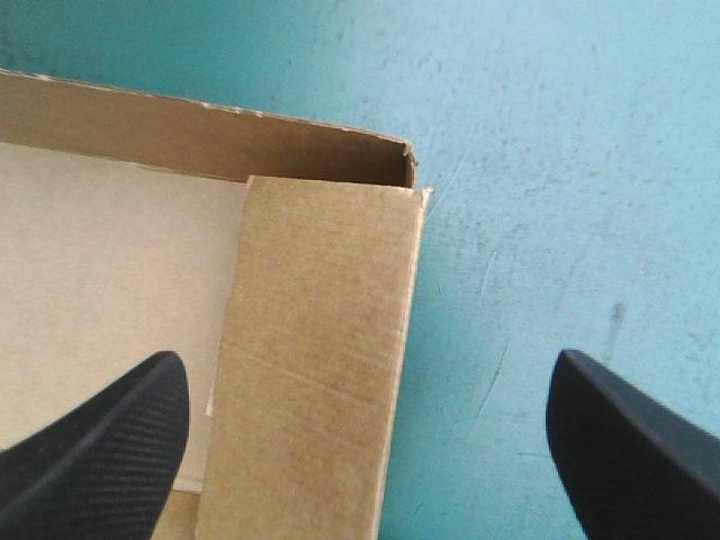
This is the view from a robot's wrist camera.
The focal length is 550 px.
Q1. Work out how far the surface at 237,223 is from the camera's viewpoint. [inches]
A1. Around 12.8 inches.

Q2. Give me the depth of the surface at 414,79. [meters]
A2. Around 0.320 meters.

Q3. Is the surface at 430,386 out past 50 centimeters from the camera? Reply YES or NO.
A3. NO.

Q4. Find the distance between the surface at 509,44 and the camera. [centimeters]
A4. Around 31.6 centimeters.

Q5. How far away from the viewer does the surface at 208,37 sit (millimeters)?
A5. Around 332 millimeters.

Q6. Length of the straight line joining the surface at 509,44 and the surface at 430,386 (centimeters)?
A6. Around 19.8 centimeters.

